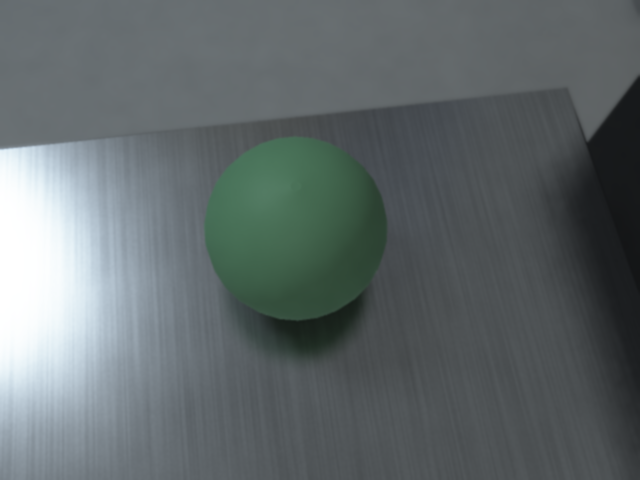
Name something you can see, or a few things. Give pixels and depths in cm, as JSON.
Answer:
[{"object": "ball", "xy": [295, 228], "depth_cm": 17.6}]

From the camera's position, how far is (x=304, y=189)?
17.8 cm

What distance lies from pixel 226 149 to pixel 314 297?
3.44 inches

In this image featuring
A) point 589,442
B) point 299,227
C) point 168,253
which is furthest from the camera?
point 168,253

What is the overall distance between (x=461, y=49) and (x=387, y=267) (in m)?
1.276

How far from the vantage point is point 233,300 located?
224mm

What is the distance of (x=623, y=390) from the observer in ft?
0.709

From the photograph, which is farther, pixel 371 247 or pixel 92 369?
pixel 92 369

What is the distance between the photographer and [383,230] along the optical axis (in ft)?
0.634

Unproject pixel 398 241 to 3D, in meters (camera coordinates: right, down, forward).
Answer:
(0.028, 0.001, 0.235)

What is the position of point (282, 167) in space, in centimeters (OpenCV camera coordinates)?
(-1.0, -2.0, 18.1)

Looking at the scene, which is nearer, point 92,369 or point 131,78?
point 92,369

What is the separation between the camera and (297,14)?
142.7 cm

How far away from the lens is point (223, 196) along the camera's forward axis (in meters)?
0.187

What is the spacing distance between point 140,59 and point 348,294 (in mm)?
1298

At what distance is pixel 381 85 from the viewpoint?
136.0 centimetres

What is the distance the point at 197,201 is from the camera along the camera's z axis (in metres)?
0.239

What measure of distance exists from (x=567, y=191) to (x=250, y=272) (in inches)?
5.18
